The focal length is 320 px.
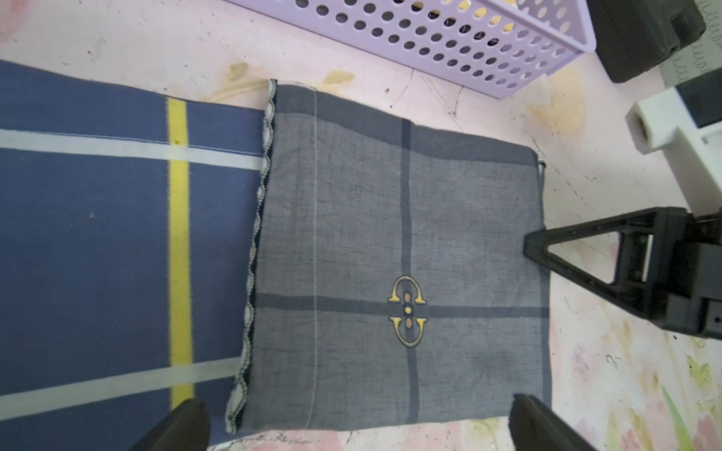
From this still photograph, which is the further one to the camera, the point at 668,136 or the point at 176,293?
the point at 668,136

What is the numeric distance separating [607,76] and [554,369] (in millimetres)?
402

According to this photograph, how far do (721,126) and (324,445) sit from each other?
0.952 feet

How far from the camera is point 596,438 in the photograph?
26.9 cm

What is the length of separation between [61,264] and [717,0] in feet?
2.95

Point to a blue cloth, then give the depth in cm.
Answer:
[79,252], 14.5 cm

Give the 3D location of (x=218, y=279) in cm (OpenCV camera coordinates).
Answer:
(-7.5, 2.7, 16.8)

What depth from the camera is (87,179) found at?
15.4 cm

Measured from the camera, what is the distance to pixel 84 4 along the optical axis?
0.18m

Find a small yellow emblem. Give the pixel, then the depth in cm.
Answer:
(407, 311), 20.9 cm

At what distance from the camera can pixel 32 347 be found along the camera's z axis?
0.431 feet

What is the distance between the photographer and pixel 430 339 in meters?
0.21

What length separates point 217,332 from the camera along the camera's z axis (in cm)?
16.3

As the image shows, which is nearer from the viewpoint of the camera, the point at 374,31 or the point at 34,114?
the point at 34,114

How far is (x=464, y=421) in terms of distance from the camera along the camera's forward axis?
0.716ft

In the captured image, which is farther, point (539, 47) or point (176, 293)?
point (539, 47)

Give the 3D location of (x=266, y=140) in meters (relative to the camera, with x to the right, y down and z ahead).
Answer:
(-0.056, -0.047, 0.193)

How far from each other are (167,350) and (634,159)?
0.55m

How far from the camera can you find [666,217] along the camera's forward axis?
0.20m
